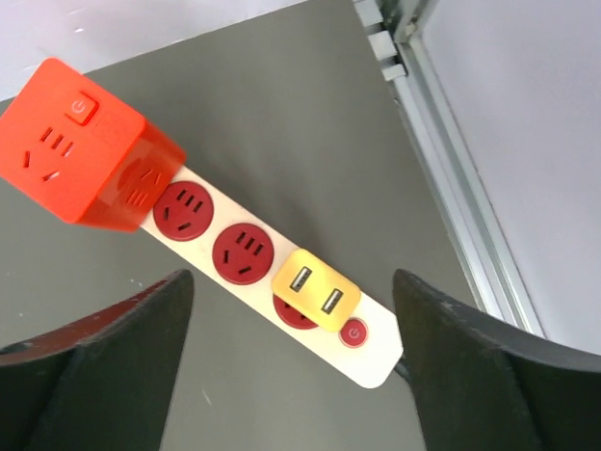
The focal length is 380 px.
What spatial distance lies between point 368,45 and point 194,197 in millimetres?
169

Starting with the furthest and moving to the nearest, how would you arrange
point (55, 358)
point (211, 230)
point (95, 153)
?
point (211, 230), point (95, 153), point (55, 358)

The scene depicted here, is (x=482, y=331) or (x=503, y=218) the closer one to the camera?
(x=482, y=331)

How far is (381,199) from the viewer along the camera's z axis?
0.265 metres

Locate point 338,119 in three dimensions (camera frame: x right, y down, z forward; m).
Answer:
(0.027, -0.076, 0.270)

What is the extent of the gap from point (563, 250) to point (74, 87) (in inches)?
11.10

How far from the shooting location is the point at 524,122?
0.229 meters

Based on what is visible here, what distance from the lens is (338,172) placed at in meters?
0.266

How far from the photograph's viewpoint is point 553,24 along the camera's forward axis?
0.617ft

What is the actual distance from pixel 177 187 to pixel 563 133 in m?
0.220

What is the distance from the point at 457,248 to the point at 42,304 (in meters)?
0.288

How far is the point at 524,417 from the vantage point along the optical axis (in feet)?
0.208

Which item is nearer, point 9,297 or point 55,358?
point 55,358

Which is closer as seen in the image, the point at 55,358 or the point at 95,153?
the point at 55,358

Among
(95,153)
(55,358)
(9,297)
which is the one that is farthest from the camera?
(9,297)

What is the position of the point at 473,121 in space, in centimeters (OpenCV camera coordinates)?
(12.7, -7.6, 27.6)

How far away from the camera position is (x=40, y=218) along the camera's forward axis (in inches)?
10.23

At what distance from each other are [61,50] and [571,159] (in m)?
0.326

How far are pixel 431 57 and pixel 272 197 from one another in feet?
0.547

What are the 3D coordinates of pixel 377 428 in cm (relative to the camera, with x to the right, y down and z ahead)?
(5.1, 13.4, 24.7)

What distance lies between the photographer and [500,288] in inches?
10.56

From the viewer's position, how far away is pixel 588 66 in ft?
0.581

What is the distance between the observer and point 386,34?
286 mm
